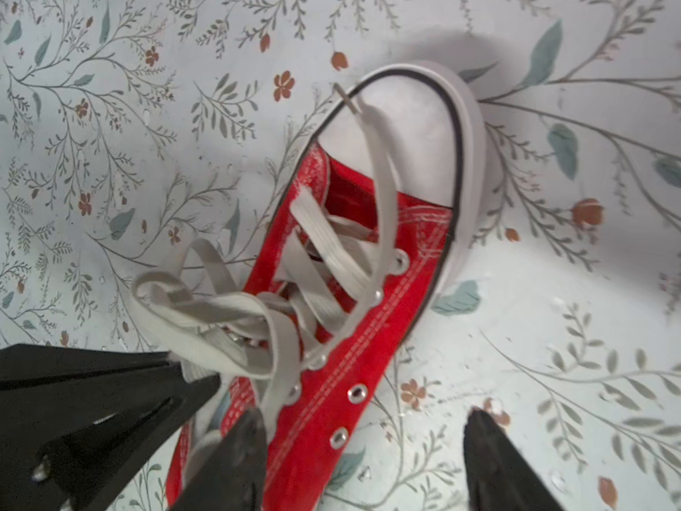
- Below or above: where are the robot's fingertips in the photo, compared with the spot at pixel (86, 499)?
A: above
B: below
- A
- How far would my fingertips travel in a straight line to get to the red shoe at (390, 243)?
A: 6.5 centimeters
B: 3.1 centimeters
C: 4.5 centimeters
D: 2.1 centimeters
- A
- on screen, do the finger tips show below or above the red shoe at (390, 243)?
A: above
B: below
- B
